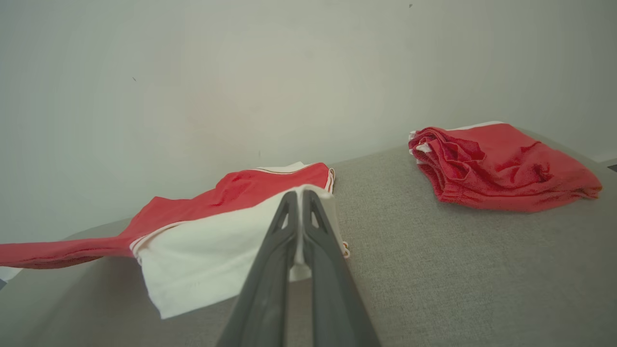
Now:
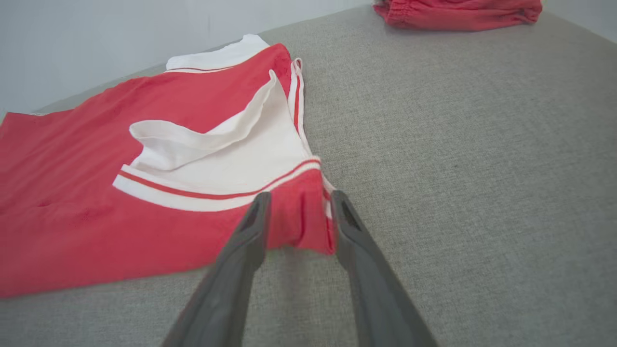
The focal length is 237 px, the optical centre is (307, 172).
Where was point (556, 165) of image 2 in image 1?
out of view
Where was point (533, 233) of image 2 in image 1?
out of view
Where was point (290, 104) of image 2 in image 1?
hidden
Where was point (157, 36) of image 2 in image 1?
[214, 166]
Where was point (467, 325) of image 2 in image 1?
out of view
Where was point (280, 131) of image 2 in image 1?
out of view
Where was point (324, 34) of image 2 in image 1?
[373, 197]
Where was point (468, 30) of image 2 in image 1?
[527, 211]
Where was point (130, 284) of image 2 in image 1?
out of view
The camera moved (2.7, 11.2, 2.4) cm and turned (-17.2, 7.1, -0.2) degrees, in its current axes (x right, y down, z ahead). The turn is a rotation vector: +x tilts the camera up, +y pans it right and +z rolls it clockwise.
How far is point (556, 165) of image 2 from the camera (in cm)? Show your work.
Same point in image 1: out of view, so can't triangulate
Depth by eye ≈ 13.4 cm
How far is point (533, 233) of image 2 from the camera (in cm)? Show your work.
Same point in image 1: out of view, so can't triangulate
Depth by eye ≈ 11.8 cm
